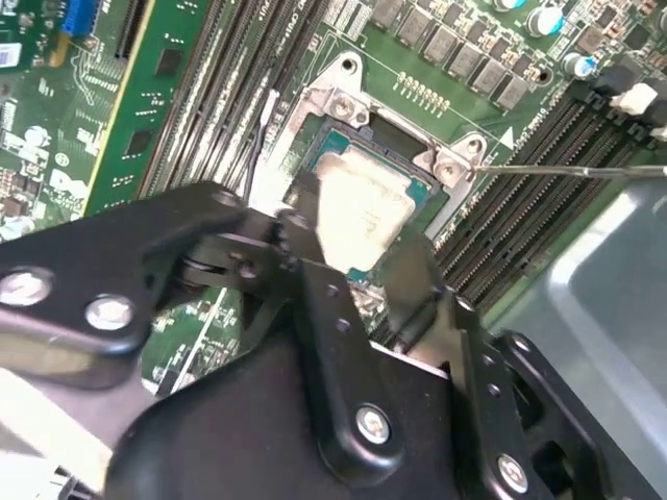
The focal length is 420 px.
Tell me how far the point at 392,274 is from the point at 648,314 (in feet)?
0.283

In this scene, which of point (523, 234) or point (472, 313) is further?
point (523, 234)

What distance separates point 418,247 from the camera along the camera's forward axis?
146 mm

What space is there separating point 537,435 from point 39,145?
19.6cm

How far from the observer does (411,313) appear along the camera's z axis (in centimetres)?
13.1

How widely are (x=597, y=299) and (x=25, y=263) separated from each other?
177 mm

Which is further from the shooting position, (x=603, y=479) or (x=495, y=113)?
(x=495, y=113)

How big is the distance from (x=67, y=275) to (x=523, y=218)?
16.3cm

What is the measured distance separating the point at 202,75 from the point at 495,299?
0.506 feet

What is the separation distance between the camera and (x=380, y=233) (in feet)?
0.553

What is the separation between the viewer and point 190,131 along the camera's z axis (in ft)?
0.510

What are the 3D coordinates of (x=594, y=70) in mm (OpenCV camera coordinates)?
(91, -61, 141)

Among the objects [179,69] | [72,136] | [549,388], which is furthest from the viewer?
[72,136]

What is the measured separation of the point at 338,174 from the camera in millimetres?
158

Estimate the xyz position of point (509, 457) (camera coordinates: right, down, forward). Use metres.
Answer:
(0.030, 0.036, 0.069)

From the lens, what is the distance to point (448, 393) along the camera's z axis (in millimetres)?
87

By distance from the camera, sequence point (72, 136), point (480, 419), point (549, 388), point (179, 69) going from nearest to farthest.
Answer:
point (480, 419), point (549, 388), point (179, 69), point (72, 136)

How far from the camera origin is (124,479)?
47 millimetres

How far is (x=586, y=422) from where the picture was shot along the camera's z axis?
0.306ft

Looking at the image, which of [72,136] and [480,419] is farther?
[72,136]

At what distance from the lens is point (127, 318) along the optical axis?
0.062 m

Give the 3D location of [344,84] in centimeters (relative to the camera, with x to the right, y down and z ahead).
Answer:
(0.5, -5.8, 14.6)

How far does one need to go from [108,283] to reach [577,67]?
0.501 ft
